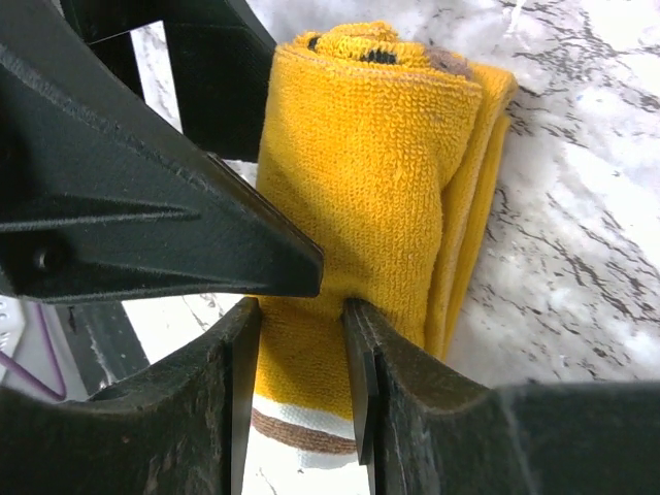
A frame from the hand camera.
Q: By how much, and which way, is the mustard-yellow terry towel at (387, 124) off to the side of the gripper? Measure in cm.
A: 2.2 cm right.
Q: How far in the gripper's pointing direction does the mustard-yellow terry towel lie beyond the fingertips? Measure in cm.
A: 1.0 cm.
